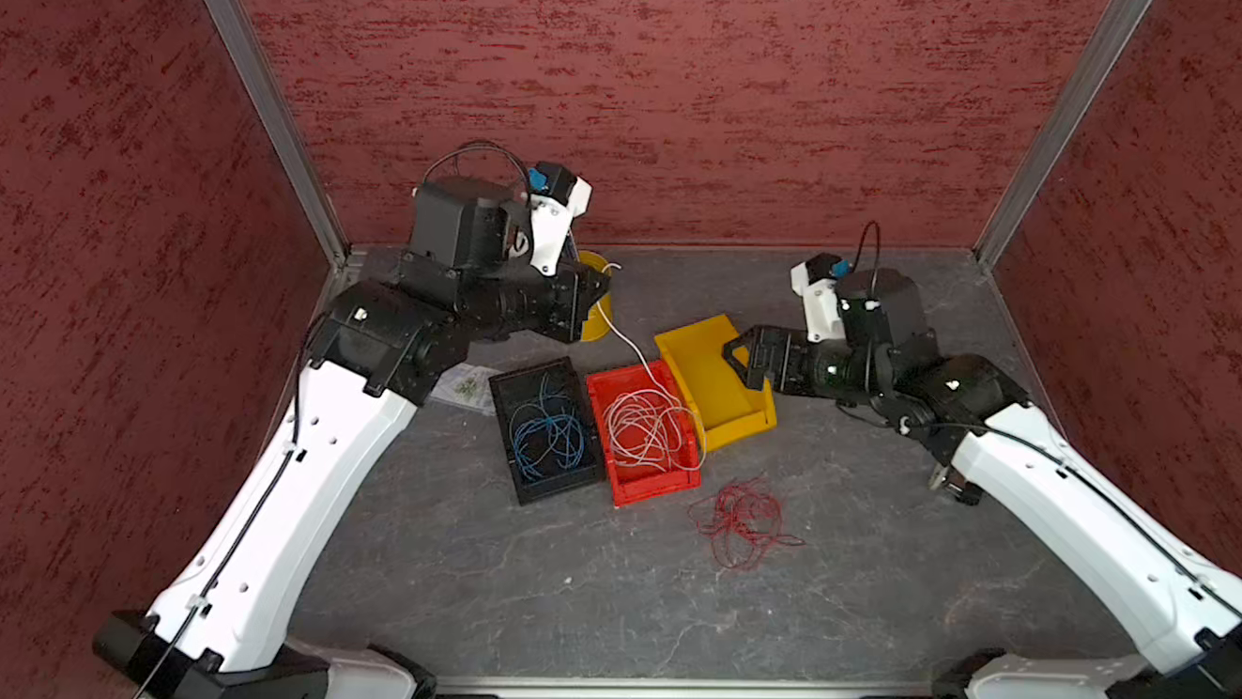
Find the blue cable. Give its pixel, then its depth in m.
(557, 441), 0.950 m
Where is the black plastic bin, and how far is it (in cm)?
(548, 420), 97.7 cm
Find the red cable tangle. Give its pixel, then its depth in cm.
(740, 521), 91.5 cm
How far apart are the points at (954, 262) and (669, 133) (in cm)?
57.5
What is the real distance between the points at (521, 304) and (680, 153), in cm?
63.7
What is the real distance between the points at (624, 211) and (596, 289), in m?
0.57
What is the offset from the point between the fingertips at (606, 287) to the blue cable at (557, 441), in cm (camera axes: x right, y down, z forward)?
-8.0, 20.5, 27.5
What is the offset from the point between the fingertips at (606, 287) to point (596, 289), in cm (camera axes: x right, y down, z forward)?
-1.0, 0.3, -0.9
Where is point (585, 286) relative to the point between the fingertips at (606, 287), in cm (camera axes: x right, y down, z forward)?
-1.4, 0.3, -10.1
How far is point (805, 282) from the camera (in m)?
0.71
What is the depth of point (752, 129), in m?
1.07
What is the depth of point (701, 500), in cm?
93.7
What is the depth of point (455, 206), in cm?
46.4
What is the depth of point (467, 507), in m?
0.93
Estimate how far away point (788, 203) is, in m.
1.20
